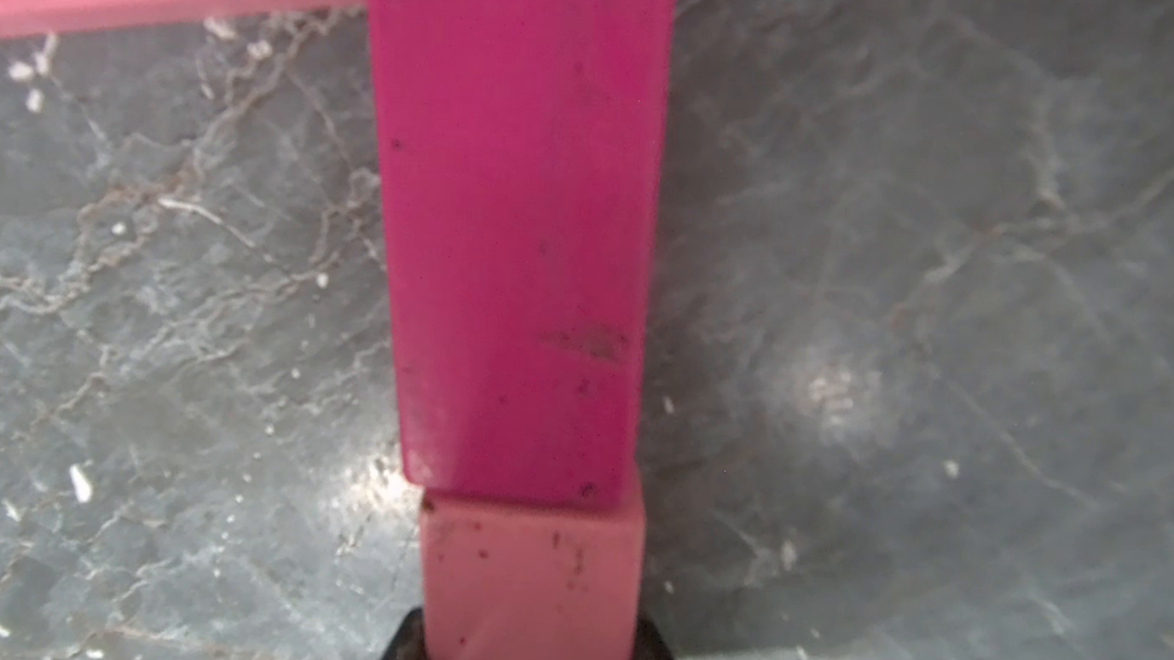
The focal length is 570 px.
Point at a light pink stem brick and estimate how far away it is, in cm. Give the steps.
Pixel: (531, 568)
Endpoints: (425, 641), (633, 641)
Apparent span = 633 - 425 = 208 px
Physical span ≈ 2.9 cm
Depth = focal length · physical span / apparent span = 570 · 2.9 / 208 = 7.9 cm
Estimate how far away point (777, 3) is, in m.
0.062
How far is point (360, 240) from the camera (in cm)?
7.8
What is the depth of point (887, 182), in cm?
6.7
